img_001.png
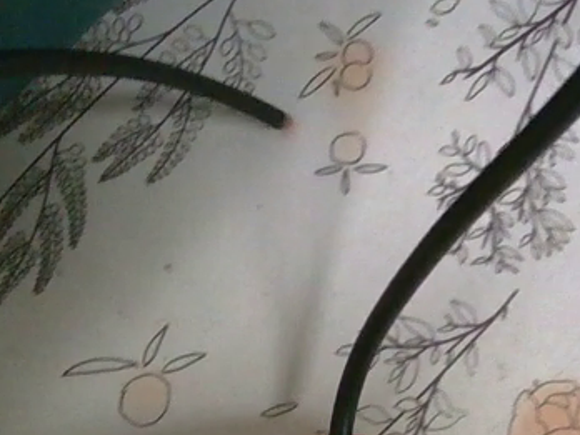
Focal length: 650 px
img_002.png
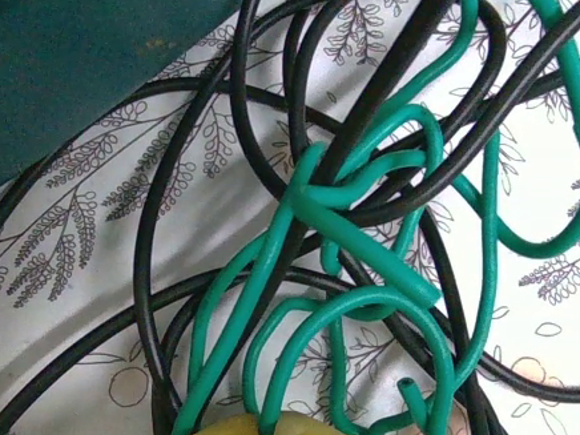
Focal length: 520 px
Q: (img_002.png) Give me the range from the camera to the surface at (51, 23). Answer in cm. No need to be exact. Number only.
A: 7
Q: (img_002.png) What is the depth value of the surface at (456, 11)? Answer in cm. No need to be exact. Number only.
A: 14
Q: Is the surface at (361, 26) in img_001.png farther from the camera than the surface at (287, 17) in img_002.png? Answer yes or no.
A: No.
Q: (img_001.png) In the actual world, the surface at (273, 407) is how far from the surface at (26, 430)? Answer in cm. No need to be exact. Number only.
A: 4
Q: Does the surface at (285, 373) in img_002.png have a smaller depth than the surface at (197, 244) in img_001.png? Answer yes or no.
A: Yes.
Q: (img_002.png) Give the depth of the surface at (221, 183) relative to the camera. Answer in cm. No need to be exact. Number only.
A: 12
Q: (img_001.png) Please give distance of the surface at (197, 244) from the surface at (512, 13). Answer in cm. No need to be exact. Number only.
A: 7
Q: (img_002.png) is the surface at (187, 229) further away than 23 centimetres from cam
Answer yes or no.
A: No.
